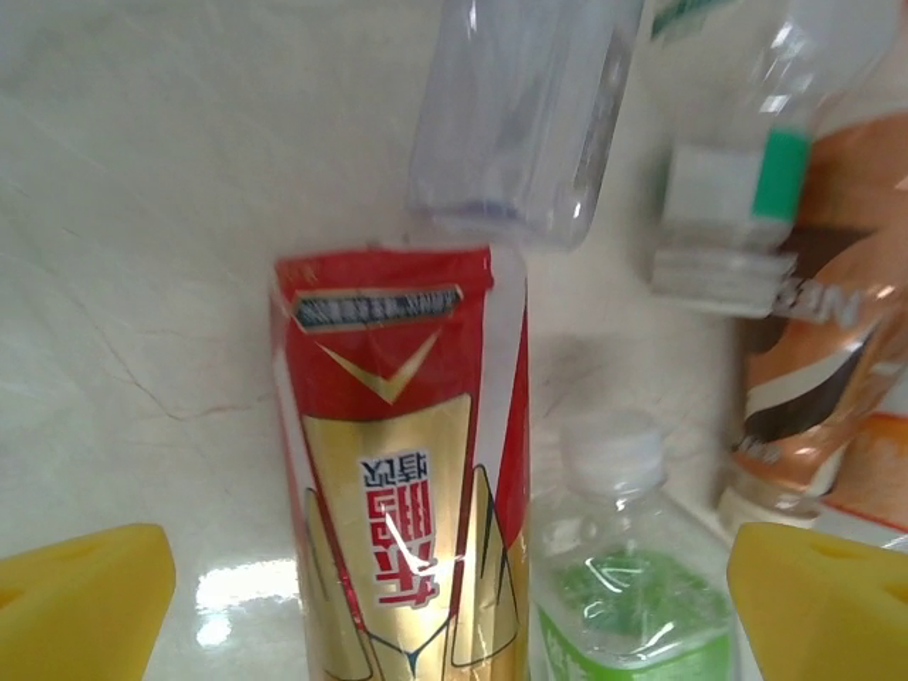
Would pulling the red-and-gold bottle @ [405, 483] toward the green-labelled bottle @ [624, 596] mean dragging it to the left in the image? Answer: no
If the arm swaps the places of the red-and-gold bottle @ [405, 483] and the green-labelled bottle @ [624, 596], which way does the green-labelled bottle @ [624, 596] travel in the image, right or left? Answer: left
